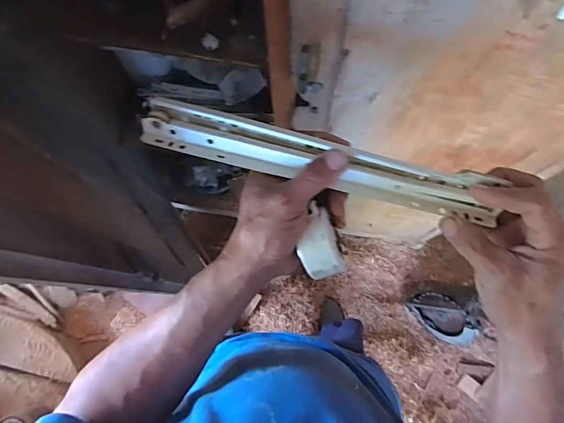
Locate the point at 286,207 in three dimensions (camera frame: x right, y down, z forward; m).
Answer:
(0.003, -0.003, 0.315)

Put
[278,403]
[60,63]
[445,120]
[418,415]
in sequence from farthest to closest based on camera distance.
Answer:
[418,415], [60,63], [445,120], [278,403]

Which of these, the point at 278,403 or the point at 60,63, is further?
the point at 60,63

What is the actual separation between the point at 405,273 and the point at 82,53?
1.262m

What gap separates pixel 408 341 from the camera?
1478mm

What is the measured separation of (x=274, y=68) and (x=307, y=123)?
132 mm

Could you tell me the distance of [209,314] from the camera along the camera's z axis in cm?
35.1

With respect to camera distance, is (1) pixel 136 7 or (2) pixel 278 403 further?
(1) pixel 136 7

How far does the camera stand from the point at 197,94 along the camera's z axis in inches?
41.89

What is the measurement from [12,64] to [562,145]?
0.825m

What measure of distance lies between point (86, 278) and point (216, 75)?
587mm

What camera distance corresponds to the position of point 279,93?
1.984 feet

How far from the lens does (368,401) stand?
1.291ft

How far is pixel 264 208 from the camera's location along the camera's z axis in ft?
1.047

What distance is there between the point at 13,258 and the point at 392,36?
38.1 centimetres

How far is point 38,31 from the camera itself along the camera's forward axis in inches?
27.61

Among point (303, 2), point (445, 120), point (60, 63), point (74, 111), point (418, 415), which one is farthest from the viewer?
point (418, 415)

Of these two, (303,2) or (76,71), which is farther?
(76,71)

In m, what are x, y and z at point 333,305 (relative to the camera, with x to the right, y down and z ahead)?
(0.189, 0.346, 1.511)

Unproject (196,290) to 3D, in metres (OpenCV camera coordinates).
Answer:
(-0.073, 0.067, 0.352)

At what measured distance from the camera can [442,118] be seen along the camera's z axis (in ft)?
1.858

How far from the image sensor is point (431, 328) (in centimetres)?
149.3

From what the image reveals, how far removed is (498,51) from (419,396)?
4.322 ft
